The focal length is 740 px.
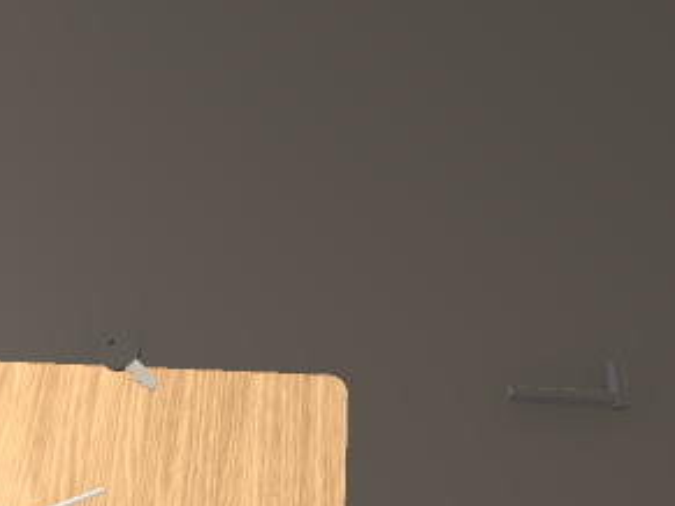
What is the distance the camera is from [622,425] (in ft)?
1.31

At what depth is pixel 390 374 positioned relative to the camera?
16.17 inches

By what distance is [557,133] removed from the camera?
1.704 ft

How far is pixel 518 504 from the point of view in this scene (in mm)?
371

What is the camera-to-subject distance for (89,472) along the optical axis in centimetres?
37.2

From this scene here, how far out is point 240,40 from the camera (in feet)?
1.81

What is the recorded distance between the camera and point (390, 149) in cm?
50.4
